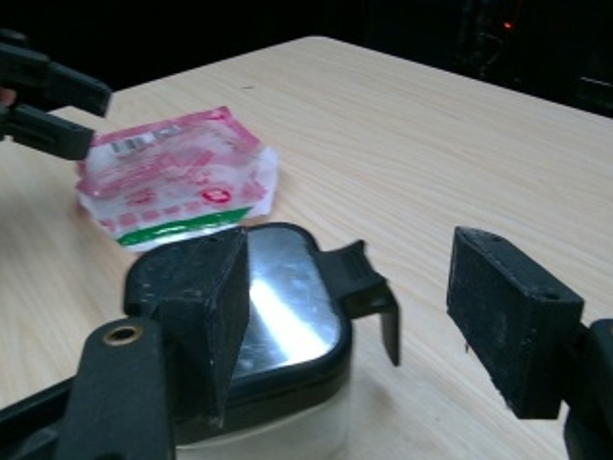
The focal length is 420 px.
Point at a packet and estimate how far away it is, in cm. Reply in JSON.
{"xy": [180, 172], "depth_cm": 31.2}
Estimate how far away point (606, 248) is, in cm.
28.8
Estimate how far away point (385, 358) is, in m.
0.225
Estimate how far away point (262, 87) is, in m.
0.516
